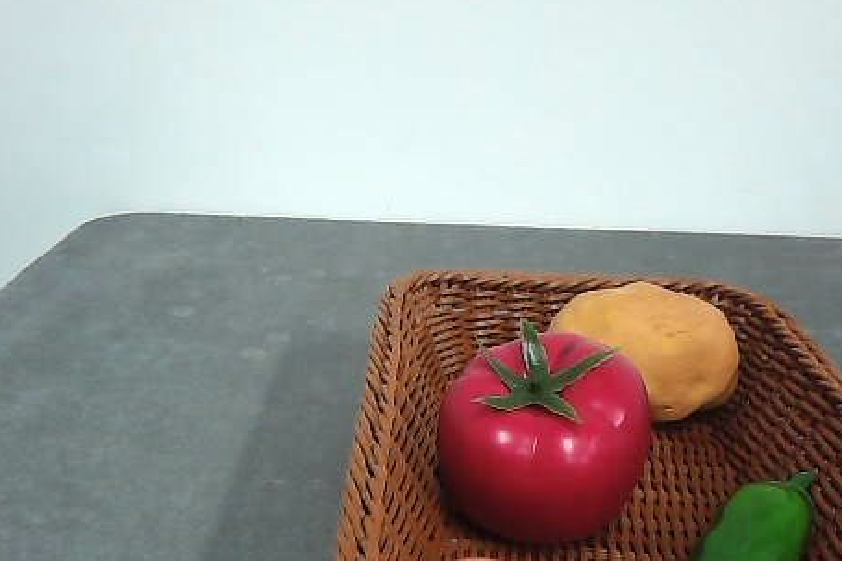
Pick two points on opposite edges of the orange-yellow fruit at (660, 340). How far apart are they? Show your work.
True span: about 7.8 cm
Opposite edges: (600, 288), (726, 398)
Apparent span = sqrt((726 - 600)^2 + (398 - 288)^2) = 167 px
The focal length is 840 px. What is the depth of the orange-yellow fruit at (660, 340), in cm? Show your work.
Distance from the camera = focal length * true span / apparent span = 840 * 7.8 / 167 = 39.2 cm
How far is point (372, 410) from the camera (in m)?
0.33
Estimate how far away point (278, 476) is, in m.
0.39
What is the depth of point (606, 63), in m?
0.66
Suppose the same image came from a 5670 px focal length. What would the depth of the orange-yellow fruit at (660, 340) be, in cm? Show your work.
Distance from the camera = focal length * true span / apparent span = 5670 * 7.8 / 167 = 264.8 cm
